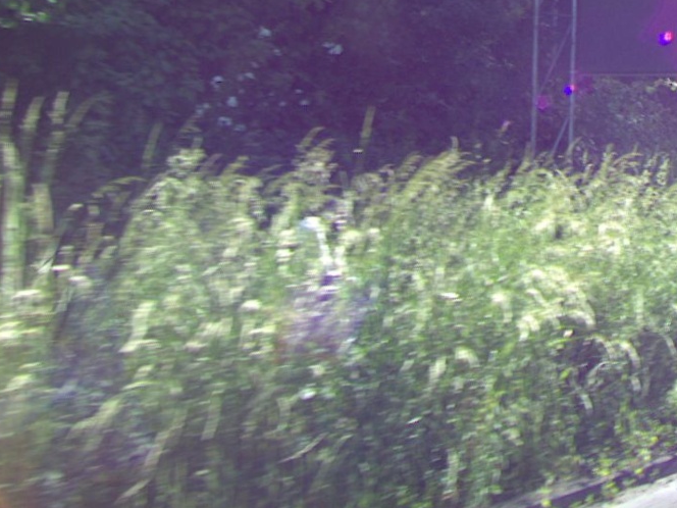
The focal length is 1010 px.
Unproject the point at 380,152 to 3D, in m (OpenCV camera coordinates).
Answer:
(0.33, -0.76, 7.81)

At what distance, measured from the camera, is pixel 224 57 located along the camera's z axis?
7.66 meters

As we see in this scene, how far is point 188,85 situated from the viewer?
7138mm

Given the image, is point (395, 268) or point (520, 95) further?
point (520, 95)

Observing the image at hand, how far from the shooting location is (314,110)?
797 cm

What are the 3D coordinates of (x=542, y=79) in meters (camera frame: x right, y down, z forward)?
(2.13, -1.74, 10.25)

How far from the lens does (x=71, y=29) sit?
6.59m

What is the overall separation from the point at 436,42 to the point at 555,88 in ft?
7.18

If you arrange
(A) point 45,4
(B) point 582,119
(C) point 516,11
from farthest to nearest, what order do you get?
1. (B) point 582,119
2. (C) point 516,11
3. (A) point 45,4

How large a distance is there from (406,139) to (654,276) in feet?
9.13

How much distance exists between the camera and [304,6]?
8161 mm

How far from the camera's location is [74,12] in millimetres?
6666

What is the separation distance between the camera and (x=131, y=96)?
297 inches

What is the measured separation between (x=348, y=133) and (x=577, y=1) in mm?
2591

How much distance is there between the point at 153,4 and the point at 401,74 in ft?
7.22

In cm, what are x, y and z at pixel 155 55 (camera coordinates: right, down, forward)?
(-126, -134, 713)

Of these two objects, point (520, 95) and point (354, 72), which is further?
point (354, 72)

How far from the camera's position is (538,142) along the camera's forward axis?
913 cm

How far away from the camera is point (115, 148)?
274 inches

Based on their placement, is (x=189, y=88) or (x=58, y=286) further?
(x=189, y=88)

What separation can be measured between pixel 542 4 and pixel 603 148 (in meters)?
1.59

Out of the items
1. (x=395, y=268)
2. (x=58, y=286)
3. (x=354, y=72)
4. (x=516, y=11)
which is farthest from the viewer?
(x=354, y=72)

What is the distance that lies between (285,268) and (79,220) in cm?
172
